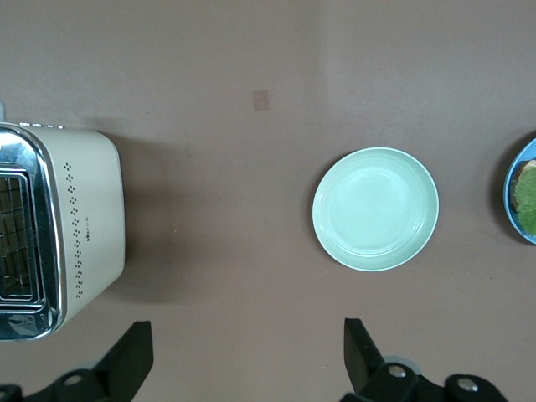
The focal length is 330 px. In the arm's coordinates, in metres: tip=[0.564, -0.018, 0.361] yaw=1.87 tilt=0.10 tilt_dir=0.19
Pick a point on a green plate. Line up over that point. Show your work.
Green plate: pixel (377, 200)
Going straight down, the gripper lands at: (266, 199)
Error right in the image ≈ 0.177 m
Error up in the image ≈ -0.003 m
Image right, in the arm's axes = (cos(yaw), sin(yaw)) = (cos(1.87), sin(1.87)) = (-0.295, 0.956)
Image up, in the arm's axes = (-sin(yaw), cos(yaw)) = (-0.956, -0.295)
Move = error right × image right + error up × image up = 0.177 × (-0.295, 0.956) + (-0.003) × (-0.956, -0.295) = (-0.049, 0.170) m
New position = tip + move = (0.564, -0.018) + (-0.049, 0.170) = (0.515, 0.152) m
Length of the move = √((-0.049)² + 0.170²) = 0.177 m
Lined up before moving (within 0.02 m)? 0.177 ≥ 0.02, so no
